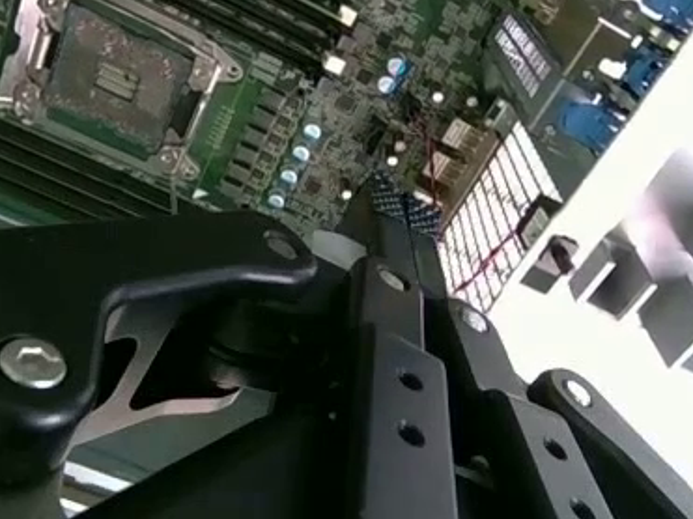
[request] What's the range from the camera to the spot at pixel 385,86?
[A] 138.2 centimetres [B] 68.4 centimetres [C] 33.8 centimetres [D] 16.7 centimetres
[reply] [C]
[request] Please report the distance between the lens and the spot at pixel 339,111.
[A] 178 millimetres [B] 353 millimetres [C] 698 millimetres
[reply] [B]
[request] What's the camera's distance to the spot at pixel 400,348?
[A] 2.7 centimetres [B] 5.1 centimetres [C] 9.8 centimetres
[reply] [C]
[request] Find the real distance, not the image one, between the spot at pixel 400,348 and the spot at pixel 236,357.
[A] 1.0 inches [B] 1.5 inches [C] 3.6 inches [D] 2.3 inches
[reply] [A]
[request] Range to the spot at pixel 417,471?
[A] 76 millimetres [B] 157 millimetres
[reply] [A]
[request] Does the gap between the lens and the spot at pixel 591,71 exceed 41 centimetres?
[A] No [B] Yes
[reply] [A]
